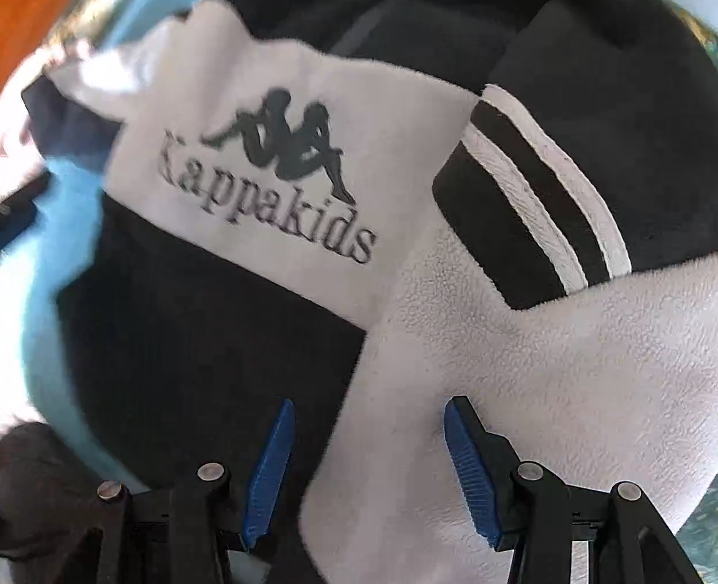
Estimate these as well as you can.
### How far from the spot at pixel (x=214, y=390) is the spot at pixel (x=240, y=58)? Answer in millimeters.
approx. 181 mm

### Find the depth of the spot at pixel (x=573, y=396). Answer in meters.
approx. 0.100 m

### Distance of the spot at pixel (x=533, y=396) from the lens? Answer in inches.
approx. 4.2 in

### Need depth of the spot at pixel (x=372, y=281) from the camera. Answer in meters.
approx. 0.141 m

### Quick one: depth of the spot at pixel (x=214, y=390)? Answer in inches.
approx. 6.1 in

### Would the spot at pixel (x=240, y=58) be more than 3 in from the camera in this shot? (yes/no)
yes

